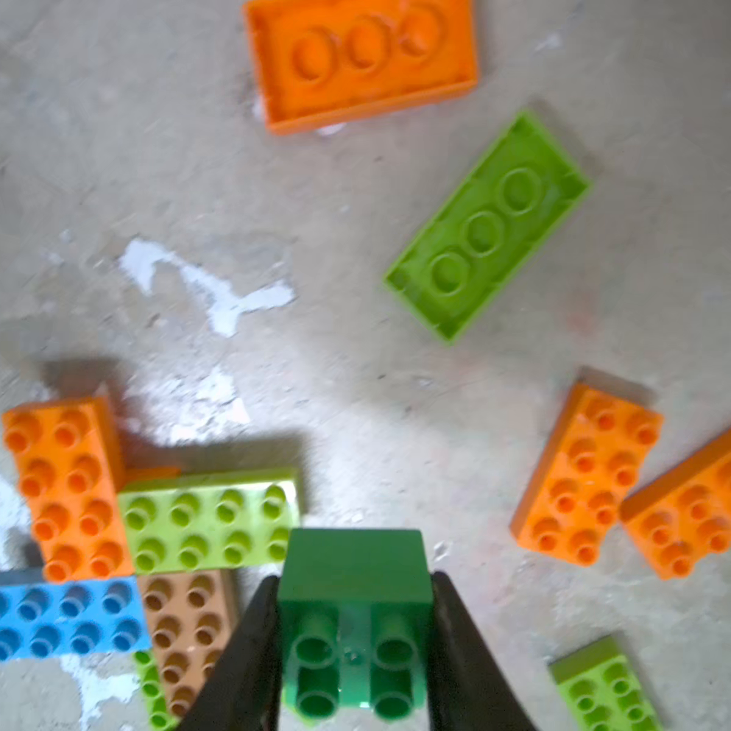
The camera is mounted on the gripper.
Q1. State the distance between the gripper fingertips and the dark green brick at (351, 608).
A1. The dark green brick at (351, 608) is located 1.4 cm from the end effector's fingertips.

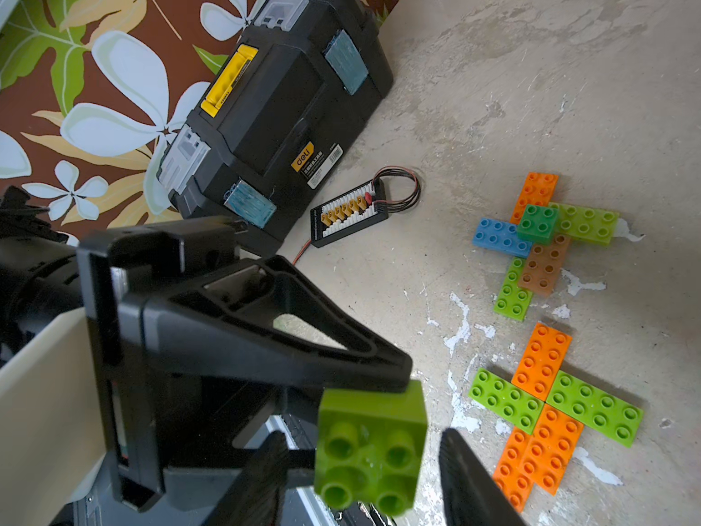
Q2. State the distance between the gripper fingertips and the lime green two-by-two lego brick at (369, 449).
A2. The lime green two-by-two lego brick at (369, 449) is located 0.7 cm from the end effector's fingertips.

